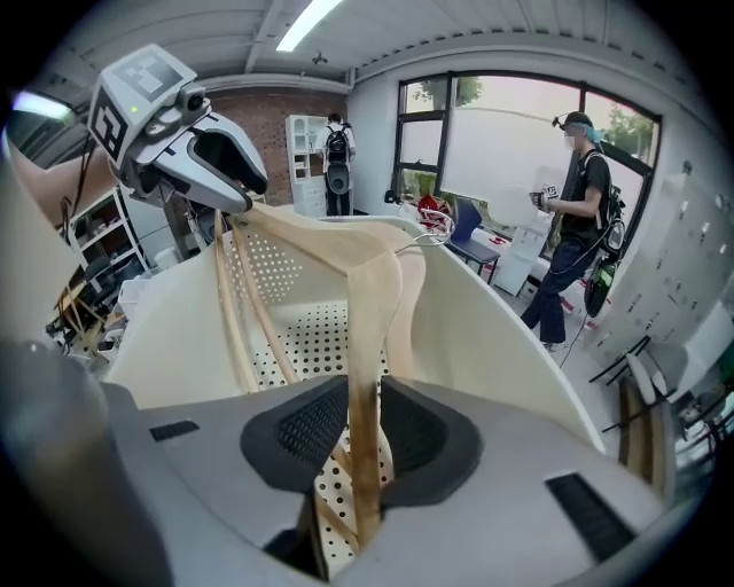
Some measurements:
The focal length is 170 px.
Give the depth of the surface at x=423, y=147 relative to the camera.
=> 2.19 metres
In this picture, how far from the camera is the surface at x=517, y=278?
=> 1.45 metres
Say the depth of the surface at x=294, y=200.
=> 2.96 metres
